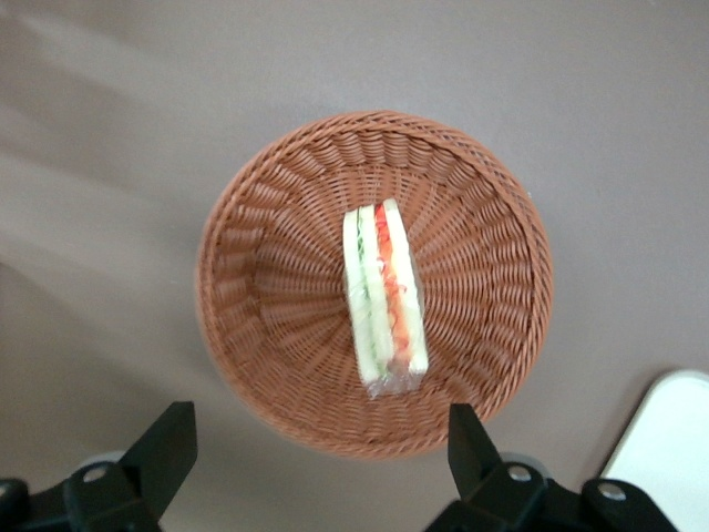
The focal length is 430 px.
### How far across, left or right, is the tray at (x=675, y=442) from the jaws?
[1] 33 centimetres left
[2] 33 centimetres right
[2] 33 centimetres right

### How far across, left or right, is the basket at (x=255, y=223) from the jaws?
[1] 8 centimetres left
[2] 8 centimetres right
[1] 8 centimetres left

### How far across, left or right, is the sandwich from the jaws?
[1] 3 centimetres left
[2] 3 centimetres right
[2] 3 centimetres right

### Determine the vertical component, in the gripper camera image, of the tray's offset from the gripper's pointing line.
[1] 16 centimetres down
[2] 16 centimetres up
[1] 16 centimetres down

### Looking at this wrist-camera photo, should the end effector go up or down to be pointed right at the basket?
[1] up
[2] down
[1] up

### Quick one: depth of the basket?
[1] 94 centimetres
[2] 38 centimetres
[3] 60 centimetres
[2] 38 centimetres

### What's the range from the camera to the sandwich?
[1] 31 centimetres
[2] 18 centimetres
[1] 31 centimetres

